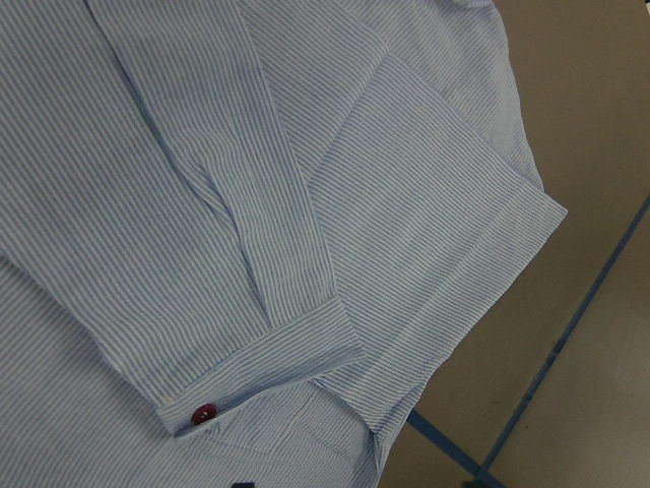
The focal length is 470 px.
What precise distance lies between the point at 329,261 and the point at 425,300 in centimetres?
8.7

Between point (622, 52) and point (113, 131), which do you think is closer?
point (113, 131)

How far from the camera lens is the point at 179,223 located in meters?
0.235

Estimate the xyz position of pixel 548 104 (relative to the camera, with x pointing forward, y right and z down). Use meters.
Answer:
(0.366, 0.173, -0.111)

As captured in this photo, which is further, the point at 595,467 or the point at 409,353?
the point at 595,467

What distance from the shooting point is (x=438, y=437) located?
359 millimetres

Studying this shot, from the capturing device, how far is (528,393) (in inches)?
16.07

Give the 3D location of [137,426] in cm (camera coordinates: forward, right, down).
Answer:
(24.1, -9.6, 9.2)

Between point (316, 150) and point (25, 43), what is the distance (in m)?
0.144

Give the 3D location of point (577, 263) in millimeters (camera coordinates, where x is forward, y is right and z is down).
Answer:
(416, 222, 15)

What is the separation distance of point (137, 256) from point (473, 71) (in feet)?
0.811

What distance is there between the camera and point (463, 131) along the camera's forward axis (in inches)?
12.72

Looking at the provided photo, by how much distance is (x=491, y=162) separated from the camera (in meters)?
0.340

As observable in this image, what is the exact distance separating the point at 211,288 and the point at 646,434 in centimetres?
54.4

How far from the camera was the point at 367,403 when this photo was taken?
12.35 inches

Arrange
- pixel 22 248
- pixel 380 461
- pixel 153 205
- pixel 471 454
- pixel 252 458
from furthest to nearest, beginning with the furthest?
pixel 471 454
pixel 380 461
pixel 252 458
pixel 153 205
pixel 22 248

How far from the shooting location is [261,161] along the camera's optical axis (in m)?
0.253

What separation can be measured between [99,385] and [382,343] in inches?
6.70

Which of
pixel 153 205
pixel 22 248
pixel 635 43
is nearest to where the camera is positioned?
pixel 22 248

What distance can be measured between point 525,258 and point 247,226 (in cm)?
22.7

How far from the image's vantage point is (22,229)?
202mm

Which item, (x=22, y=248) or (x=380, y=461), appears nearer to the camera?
(x=22, y=248)

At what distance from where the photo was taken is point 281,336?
26.8 cm
